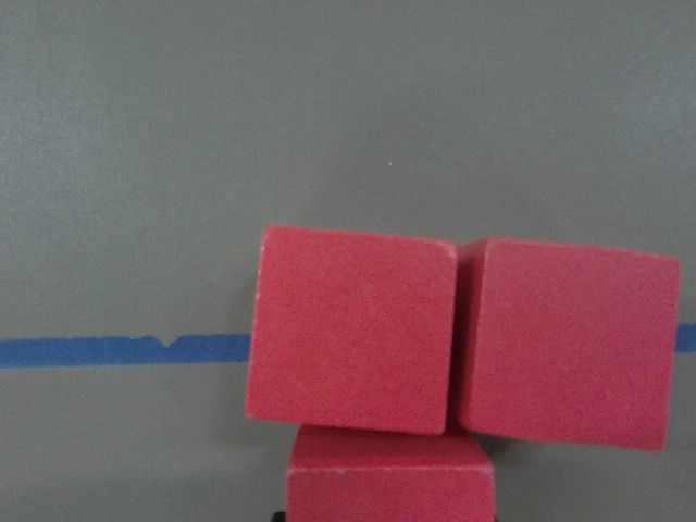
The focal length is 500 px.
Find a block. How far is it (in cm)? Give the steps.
Location: (353, 315)
Edges: (254, 321), (450, 338)
Size in the image = √((450 - 254)² + (338 - 321)²) = 197 px
True size ≈ 5.0 cm
Depth = focal length · true size / size in the image = 500 · 5.0 / 197 = 12.7 cm
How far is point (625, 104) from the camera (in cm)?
18.4
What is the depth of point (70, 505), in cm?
17.4
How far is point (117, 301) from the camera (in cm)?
17.8
